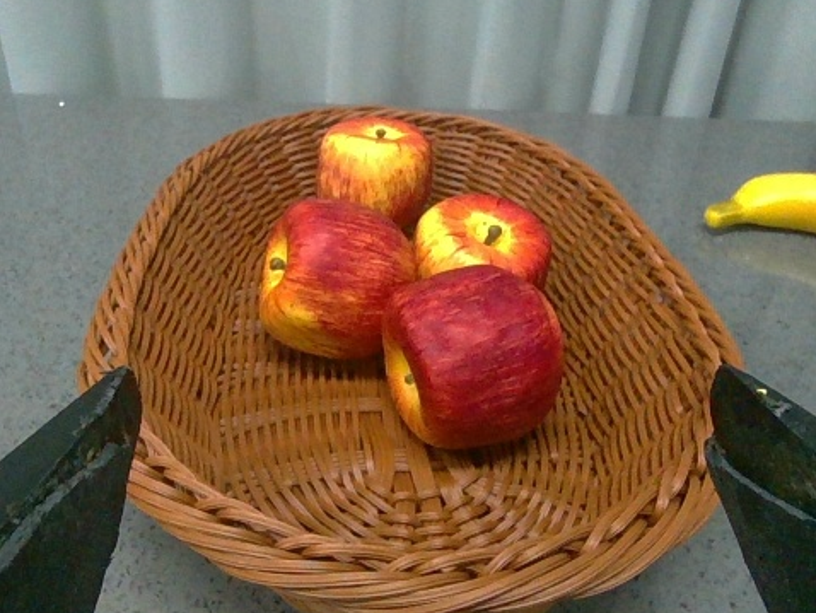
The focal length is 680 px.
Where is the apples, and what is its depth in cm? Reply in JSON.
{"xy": [475, 354], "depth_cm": 23.5}
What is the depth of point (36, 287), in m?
0.383
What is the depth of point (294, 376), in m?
0.308
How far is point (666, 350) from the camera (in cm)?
26.4
